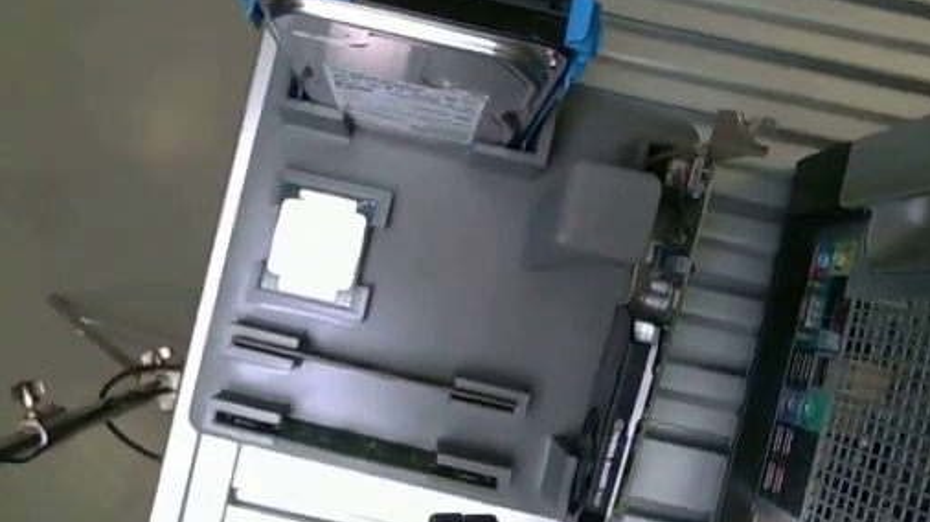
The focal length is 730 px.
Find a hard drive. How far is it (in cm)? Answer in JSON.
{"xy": [430, 54], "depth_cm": 23.2}
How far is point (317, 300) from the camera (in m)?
0.351
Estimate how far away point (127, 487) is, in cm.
121.8
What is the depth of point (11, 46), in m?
1.258
